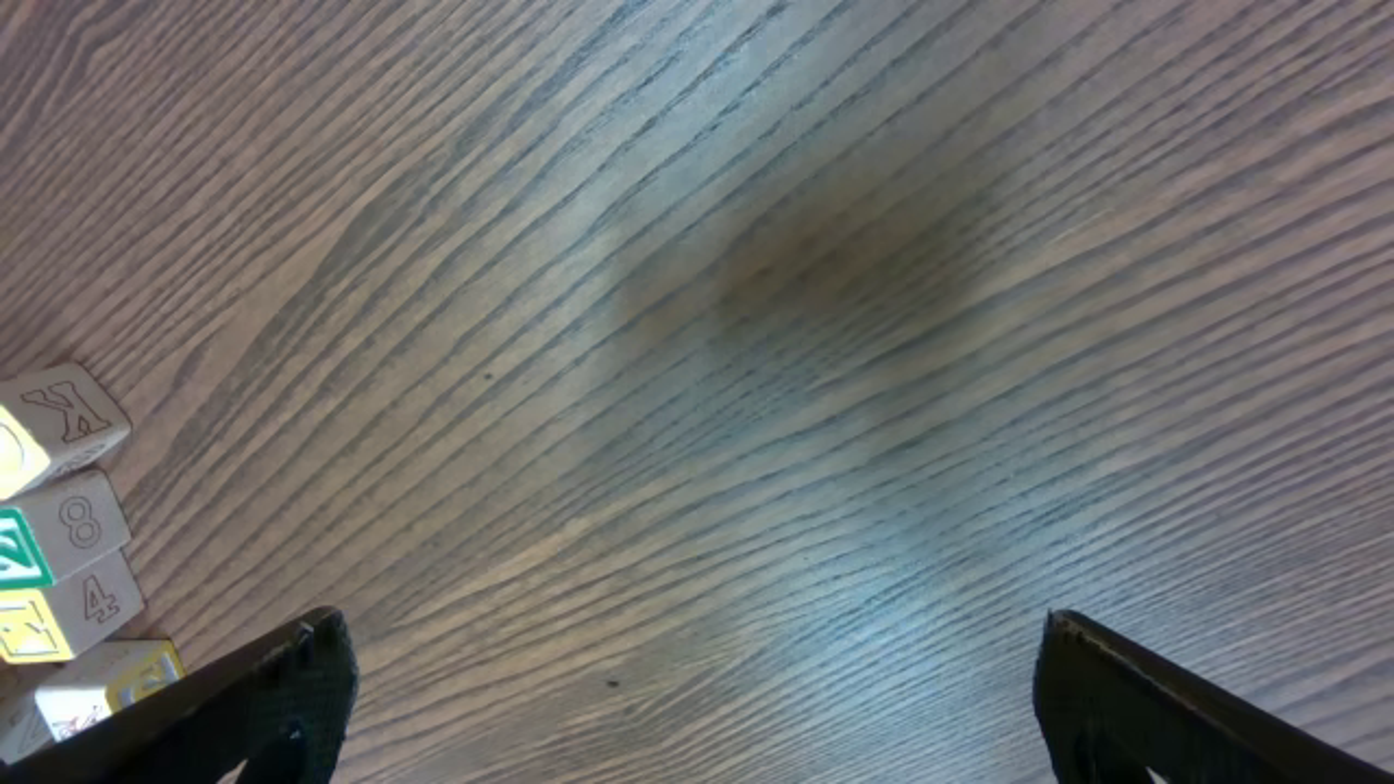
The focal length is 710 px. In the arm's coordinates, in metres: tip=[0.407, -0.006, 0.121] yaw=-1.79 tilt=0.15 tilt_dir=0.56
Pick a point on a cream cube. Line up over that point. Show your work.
Cream cube: at (66, 617)
Going straight down, the gripper lands at: (736, 369)
Offset right in the image ~ -0.233 m
Offset up in the image ~ -0.094 m
Image right, in the arm's axes = (cos(yaw), sin(yaw)) = (cos(-1.79), sin(-1.79)) = (-0.217, -0.976)
Image up, in the arm's axes = (-sin(yaw), cos(yaw)) = (0.976, -0.217)
Move = offset right * image right + offset up * image up = -0.233 * (-0.217, -0.976) + (-0.094) * (0.976, -0.217) = (-0.041, 0.248) m
Target = tip + move = (0.407, -0.006) + (-0.041, 0.248) = (0.366, 0.242) m
Distance to move = sqrt((-0.041)**2 + 0.248**2) = 0.251 m
Lined up before moving (within 0.02 m)? 0.251 >= 0.02, so no
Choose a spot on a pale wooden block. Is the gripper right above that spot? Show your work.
Pale wooden block: at (66, 423)
Going straight down, the gripper lands at: (736, 369)
Offset right in the image ~ -0.220 m
Offset up in the image ~ -0.022 m
Image right, in the arm's axes = (cos(yaw), sin(yaw)) = (cos(-1.79), sin(-1.79)) = (-0.217, -0.976)
Image up, in the arm's axes = (-sin(yaw), cos(yaw)) = (0.976, -0.217)
Move = offset right * image right + offset up * image up = -0.220 * (-0.217, -0.976) + (-0.022) * (0.976, -0.217) = (0.026, 0.219) m
Target = tip + move = (0.407, -0.006) + (0.026, 0.219) = (0.433, 0.213) m
Distance to move = sqrt(0.026**2 + 0.219**2) = 0.221 m
Lined up (within 0.02 m)? 0.221 >= 0.02, so no
